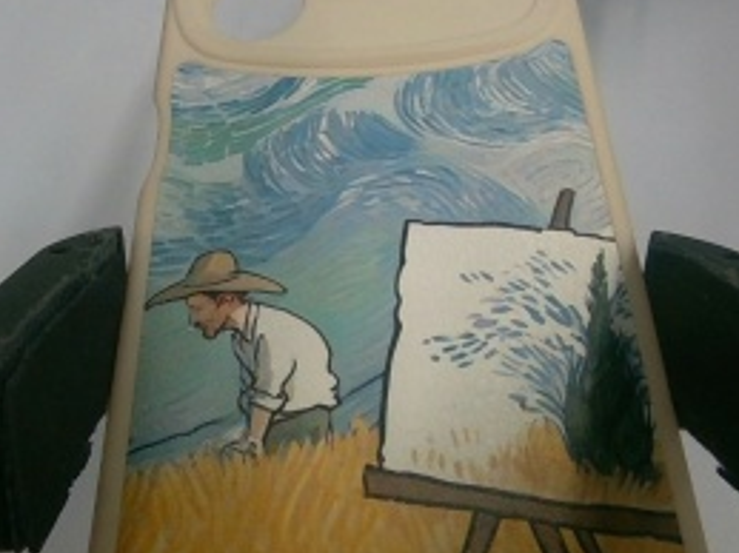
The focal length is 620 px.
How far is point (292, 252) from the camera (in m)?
0.08
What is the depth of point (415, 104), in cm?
9.6
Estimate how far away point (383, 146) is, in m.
0.09
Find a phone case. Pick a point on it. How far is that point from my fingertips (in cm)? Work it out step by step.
Where the fingertips would meet: at (381, 263), depth ≈ 11.4 cm
Phone case: at (389, 403), depth ≈ 7.6 cm
Ahead = object depth - fingertip depth = 7.6 - 11.4 = -3.8 cm
Right of the fingertips ≈ -0.2 cm
Down from the fingertips ≈ 1.5 cm
Straight-line distance = √(ahead² + right² + down²) = √((-3.8)² + (-0.2)² + 1.5²) = 4.1 cm
